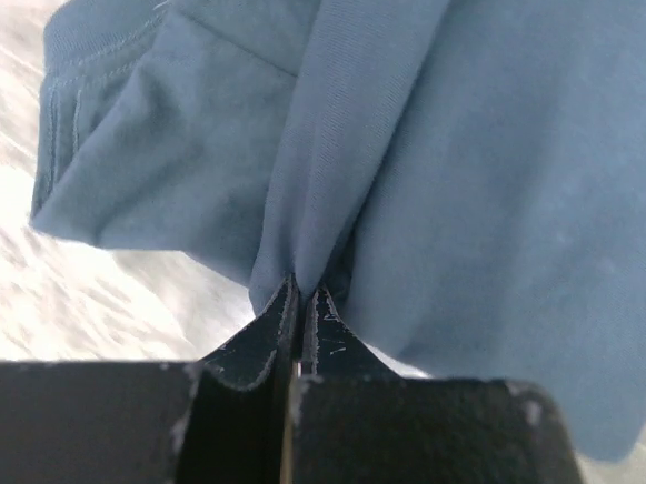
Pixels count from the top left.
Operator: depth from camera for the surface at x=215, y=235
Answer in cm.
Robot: Maybe 15.2 cm.
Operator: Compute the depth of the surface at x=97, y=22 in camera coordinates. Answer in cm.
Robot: Roughly 14.6 cm from the viewpoint.
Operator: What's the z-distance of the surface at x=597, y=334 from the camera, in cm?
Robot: About 14.7 cm from the camera.
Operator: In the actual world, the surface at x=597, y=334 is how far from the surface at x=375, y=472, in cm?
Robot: Best guess: 15.0 cm.
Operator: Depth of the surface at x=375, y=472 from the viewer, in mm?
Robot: 30 mm.
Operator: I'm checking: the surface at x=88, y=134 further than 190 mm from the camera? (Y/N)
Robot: N.
